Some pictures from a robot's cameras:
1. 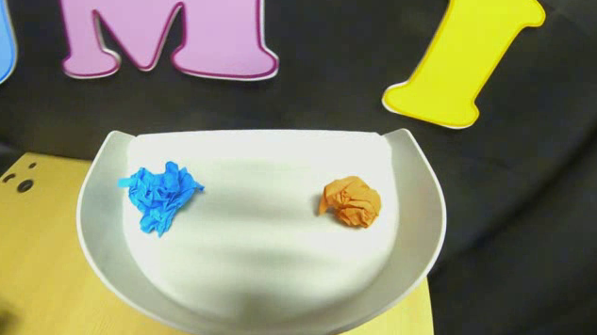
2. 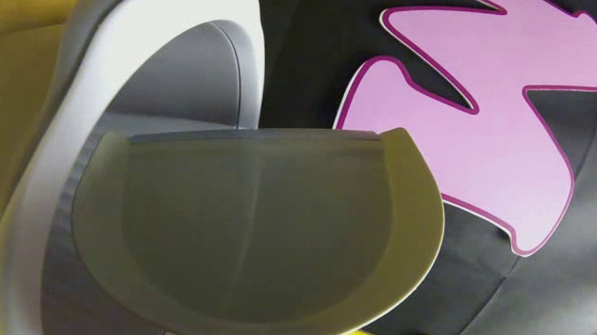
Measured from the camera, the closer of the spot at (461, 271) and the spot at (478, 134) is the spot at (478, 134).
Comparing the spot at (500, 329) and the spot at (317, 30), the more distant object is the spot at (500, 329).
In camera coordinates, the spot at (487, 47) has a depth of 24.6cm.
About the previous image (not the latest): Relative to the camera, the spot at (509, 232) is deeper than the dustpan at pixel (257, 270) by 37.6cm.
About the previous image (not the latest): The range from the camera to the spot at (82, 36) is 30.7cm.
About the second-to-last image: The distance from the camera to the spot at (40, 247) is 40.1cm.
